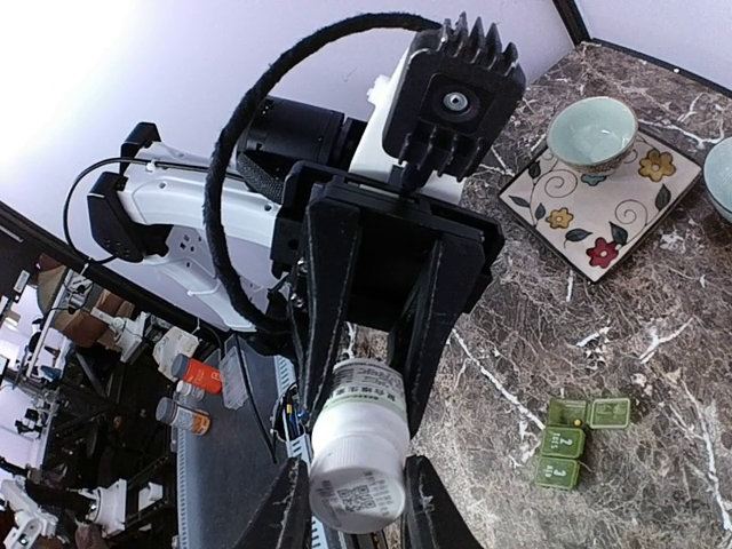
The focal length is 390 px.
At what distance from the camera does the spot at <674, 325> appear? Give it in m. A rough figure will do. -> 0.30 m.
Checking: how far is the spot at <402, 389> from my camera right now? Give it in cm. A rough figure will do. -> 12 cm.
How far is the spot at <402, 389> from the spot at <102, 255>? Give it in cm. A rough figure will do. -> 74 cm.
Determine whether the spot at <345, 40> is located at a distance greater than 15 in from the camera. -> Yep.
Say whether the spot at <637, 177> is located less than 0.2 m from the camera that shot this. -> Nope.
